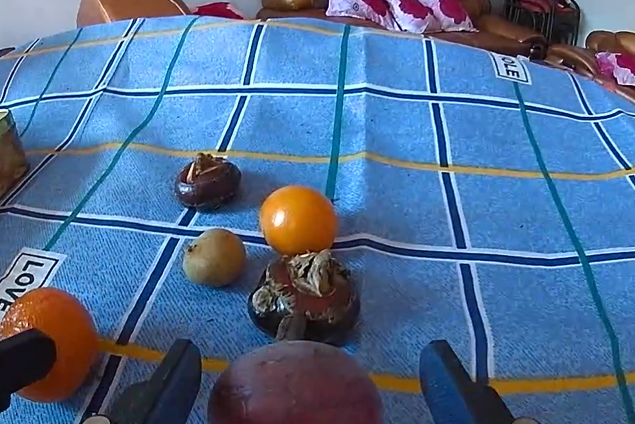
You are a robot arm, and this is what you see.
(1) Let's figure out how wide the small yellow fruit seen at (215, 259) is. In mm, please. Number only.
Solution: 27
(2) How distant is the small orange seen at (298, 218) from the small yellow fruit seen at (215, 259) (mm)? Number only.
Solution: 42
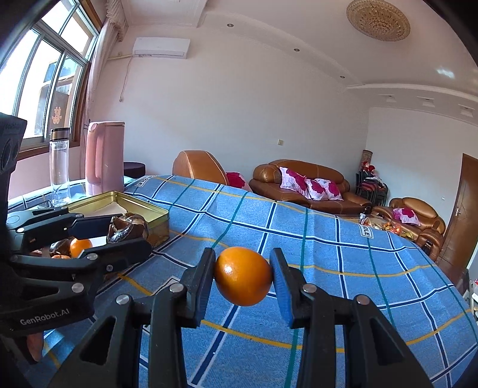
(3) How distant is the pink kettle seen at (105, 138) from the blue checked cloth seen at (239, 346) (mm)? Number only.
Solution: 542
